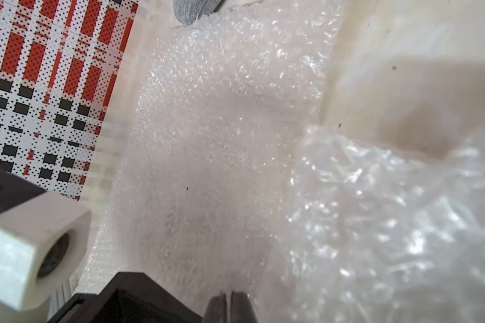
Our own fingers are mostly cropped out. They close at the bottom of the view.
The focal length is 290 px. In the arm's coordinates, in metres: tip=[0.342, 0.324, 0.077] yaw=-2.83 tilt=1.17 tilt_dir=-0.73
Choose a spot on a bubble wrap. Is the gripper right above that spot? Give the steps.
Bubble wrap: pixel (446, 298)
Where the gripper would land: (330, 318)
Error right in the image ≈ 0.046 m
Error up in the image ≈ 0.007 m
Image right, in the arm's axes = (cos(yaw), sin(yaw)) = (cos(-2.83), sin(-2.83)) = (-0.952, -0.307)
Image up, in the arm's axes = (-sin(yaw), cos(yaw)) = (0.307, -0.952)
Move = error right × image right + error up × image up = 0.046 × (-0.952, -0.307) + 0.007 × (0.307, -0.952) = (-0.042, -0.021) m
Target = tip + move = (0.342, 0.324) + (-0.042, -0.021) = (0.300, 0.303) m
Distance to move = √((-0.042)² + (-0.021)²) = 0.047 m
Lined up (within 0.02 m)? 0.047 ≥ 0.02, so no
